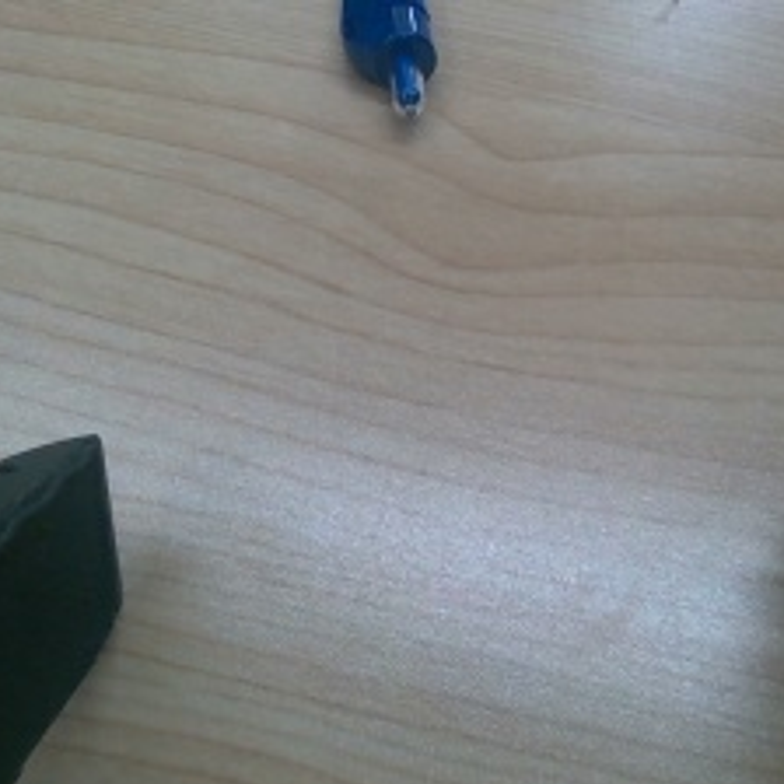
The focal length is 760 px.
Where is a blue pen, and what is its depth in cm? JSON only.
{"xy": [379, 43], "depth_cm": 13.2}
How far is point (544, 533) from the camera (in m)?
0.102
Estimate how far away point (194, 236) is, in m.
0.124
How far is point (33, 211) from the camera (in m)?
0.126
